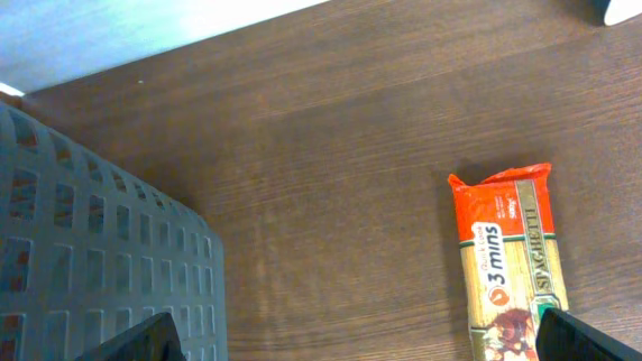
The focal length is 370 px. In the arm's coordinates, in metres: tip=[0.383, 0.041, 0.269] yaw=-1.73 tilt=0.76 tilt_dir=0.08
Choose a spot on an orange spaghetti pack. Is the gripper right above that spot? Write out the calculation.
Orange spaghetti pack: pixel (505, 220)
Going straight down, the gripper lands at: (420, 312)
Gap right in the image: about 0.080 m
Gap up in the image: about 0.081 m
Image right, in the arm's axes = (cos(yaw), sin(yaw)) = (cos(-1.73), sin(-1.73)) = (-0.159, -0.987)
Image up, in the arm's axes = (-sin(yaw), cos(yaw)) = (0.987, -0.159)
Move = gap right * image right + gap up * image up = 0.080 * (-0.159, -0.987) + 0.081 * (0.987, -0.159) = (0.067, -0.092) m
New position = tip + move = (0.383, 0.041) + (0.067, -0.092) = (0.450, -0.051) m
Length of the move = sqrt(0.067^2 + (-0.092)^2) = 0.114 m
Lined up (within 0.02 m)? 0.114 >= 0.02, so no
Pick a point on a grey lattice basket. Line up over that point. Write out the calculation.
Grey lattice basket: pixel (113, 253)
Going straight down, the gripper lands at: (420, 312)
Gap right in the image: about -0.182 m
Gap up in the image: about 0.036 m
Image right, in the arm's axes = (cos(yaw), sin(yaw)) = (cos(-1.73), sin(-1.73)) = (-0.159, -0.987)
Image up, in the arm's axes = (-sin(yaw), cos(yaw)) = (0.987, -0.159)
Move = gap right * image right + gap up * image up = -0.182 * (-0.159, -0.987) + 0.036 * (0.987, -0.159) = (0.064, 0.174) m
New position = tip + move = (0.383, 0.041) + (0.064, 0.174) = (0.447, 0.215) m
Length of the move = sqrt(0.064^2 + 0.174^2) = 0.185 m
Lined up already (within 0.02 m)? 0.185 >= 0.02, so no
